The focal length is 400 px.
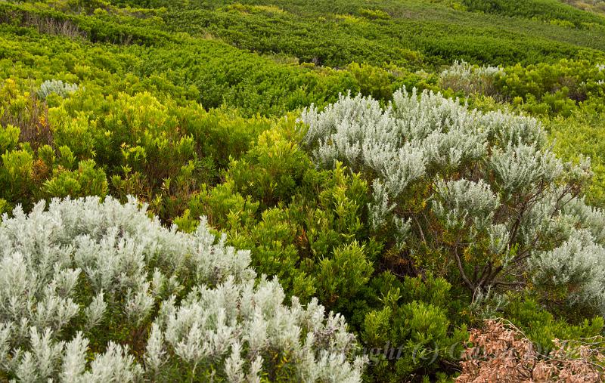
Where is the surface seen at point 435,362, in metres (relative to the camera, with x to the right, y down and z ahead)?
(1.00, 1.29, 3.01)

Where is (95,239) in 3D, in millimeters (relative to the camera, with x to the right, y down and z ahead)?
(-1319, 304, 2561)

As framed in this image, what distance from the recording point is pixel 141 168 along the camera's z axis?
14.5 feet

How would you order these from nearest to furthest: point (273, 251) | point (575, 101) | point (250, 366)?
point (250, 366)
point (273, 251)
point (575, 101)

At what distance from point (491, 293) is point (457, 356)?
1.08 m

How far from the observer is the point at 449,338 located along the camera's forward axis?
312 centimetres

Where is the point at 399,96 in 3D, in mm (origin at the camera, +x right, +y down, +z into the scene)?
(1445, -1417, 5969)

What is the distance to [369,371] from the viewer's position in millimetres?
2938

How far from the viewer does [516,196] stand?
391 centimetres

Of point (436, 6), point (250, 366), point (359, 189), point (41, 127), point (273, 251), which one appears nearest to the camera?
point (250, 366)

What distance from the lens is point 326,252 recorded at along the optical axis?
3.39 metres

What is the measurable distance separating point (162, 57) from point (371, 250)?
9.58 meters

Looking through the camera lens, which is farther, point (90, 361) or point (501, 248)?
point (501, 248)

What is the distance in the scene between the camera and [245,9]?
26047mm

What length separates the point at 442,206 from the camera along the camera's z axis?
379 centimetres

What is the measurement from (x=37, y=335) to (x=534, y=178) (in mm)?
3949

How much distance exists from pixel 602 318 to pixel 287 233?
2.77m

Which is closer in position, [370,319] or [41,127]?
[370,319]

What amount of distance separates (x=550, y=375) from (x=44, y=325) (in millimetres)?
2720

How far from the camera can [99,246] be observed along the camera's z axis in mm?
2320

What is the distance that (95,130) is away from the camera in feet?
14.7

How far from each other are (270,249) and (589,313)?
303 cm

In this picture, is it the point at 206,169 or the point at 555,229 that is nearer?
the point at 555,229
